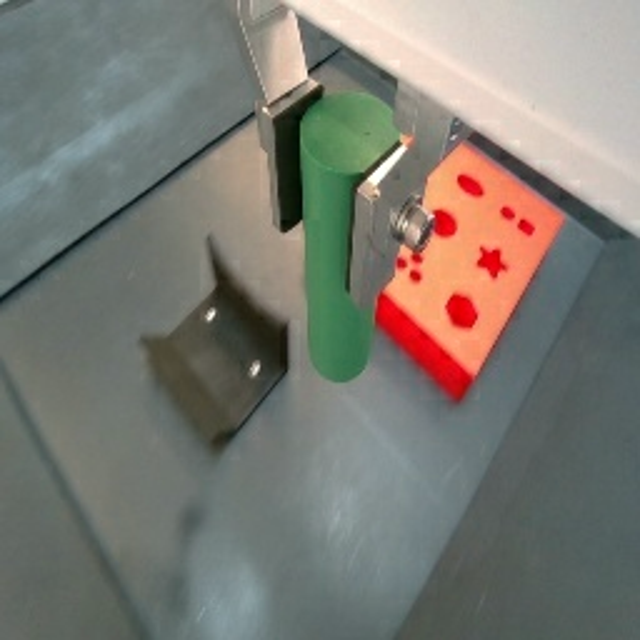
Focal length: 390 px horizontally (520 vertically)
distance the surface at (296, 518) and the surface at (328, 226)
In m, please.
0.292m

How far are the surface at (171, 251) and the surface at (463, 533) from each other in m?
0.411m

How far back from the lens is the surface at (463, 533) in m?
0.360m

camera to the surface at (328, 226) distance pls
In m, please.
0.135m

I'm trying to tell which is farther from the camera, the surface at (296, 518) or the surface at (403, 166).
the surface at (296, 518)

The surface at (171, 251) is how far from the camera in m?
0.499m

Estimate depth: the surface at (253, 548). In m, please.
0.360m

